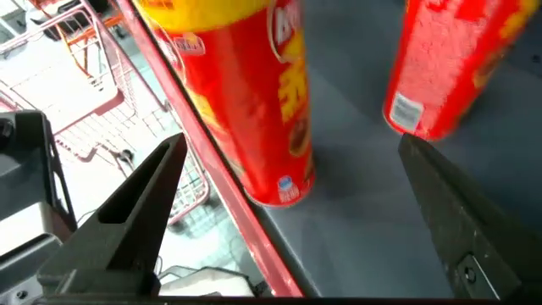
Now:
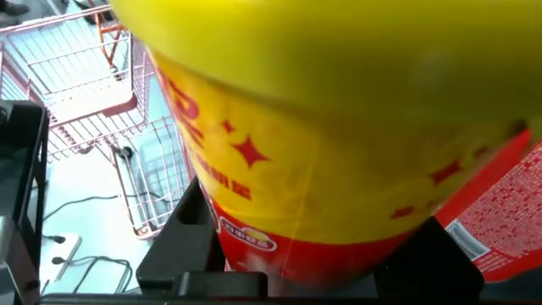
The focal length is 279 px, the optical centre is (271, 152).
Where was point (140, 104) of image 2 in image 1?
[127, 99]
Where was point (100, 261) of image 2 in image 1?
hidden
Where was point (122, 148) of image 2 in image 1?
[121, 151]
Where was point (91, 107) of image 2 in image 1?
[83, 109]
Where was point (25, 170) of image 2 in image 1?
[44, 166]
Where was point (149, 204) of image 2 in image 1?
hidden
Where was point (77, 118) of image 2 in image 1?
[72, 123]
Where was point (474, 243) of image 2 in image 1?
[412, 106]
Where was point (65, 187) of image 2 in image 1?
[78, 200]
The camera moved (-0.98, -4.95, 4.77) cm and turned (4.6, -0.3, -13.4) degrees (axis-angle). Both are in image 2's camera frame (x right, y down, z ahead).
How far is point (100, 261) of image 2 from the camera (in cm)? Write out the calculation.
In image 1: hidden, so can't triangulate
Depth by eye ≈ 112.3 cm
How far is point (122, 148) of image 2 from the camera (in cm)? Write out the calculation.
In image 1: (121, 151)
Lens distortion: small
Corrected for the turn = (121, 151) rotated by (-4.6, 0.3, 13.4) degrees = (125, 139)
Disparity in y = 139 - 148 = -9 px, too small to triangulate
Depth by eye ≈ 137.4 cm
